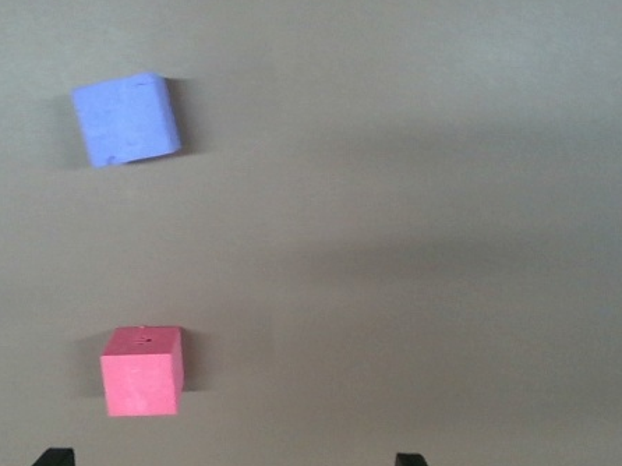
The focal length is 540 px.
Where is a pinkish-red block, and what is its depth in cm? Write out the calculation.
Position in the image: (142, 373)
Edges: (142, 327), (142, 416)
Span in pixels = 416 − 327 = 89 px
True span ≈ 8.1 cm
Depth = focal length × true span ÷ span in pixels = 540 × 8.1 ÷ 89 = 49.1 cm
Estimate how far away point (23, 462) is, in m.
0.554
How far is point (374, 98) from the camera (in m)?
0.459
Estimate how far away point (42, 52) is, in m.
0.437
